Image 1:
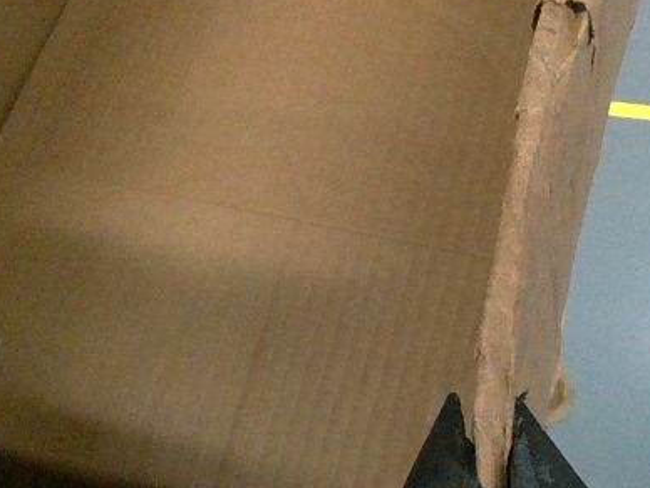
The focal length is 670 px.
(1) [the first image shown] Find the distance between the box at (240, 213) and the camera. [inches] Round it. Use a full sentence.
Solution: The estimated depth of the box at (240, 213) from the camera is 12in.
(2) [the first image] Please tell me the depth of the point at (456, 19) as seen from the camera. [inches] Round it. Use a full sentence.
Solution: The point at (456, 19) appears at a camera distance of 12in.
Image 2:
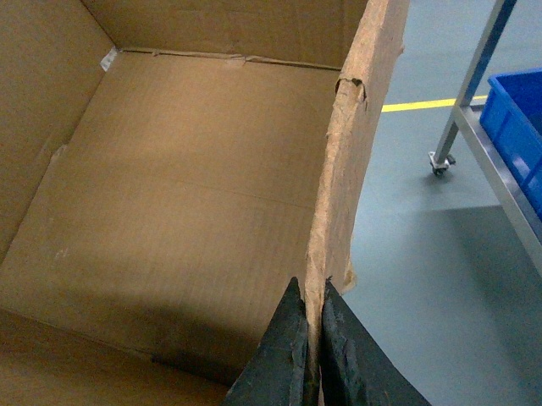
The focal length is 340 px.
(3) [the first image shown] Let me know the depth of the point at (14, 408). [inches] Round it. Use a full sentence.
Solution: The distance from the camera to the point at (14, 408) is 12in.
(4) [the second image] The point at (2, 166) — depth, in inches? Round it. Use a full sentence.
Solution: The point at (2, 166) lies at roughly 11in from the camera.
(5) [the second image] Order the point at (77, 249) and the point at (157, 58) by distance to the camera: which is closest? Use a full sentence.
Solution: Of the point at (77, 249) and the point at (157, 58), the camera is closer to the point at (77, 249).
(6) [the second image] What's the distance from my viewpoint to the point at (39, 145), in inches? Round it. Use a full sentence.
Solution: The photo places the point at (39, 145) at a depth of 12in.
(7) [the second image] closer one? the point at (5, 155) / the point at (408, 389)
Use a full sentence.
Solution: In the depth comparison of the point at (5, 155) and the point at (408, 389), the closer one is the point at (408, 389).
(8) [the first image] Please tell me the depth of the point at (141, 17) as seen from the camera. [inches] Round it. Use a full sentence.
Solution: The camera is separated from the point at (141, 17) by 15in.
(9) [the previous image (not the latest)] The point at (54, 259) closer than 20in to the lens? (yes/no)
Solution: yes
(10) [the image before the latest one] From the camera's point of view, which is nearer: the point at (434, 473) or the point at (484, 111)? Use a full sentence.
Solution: Of the two, the point at (434, 473) and the point at (484, 111), the one nearest the camera is the point at (434, 473).
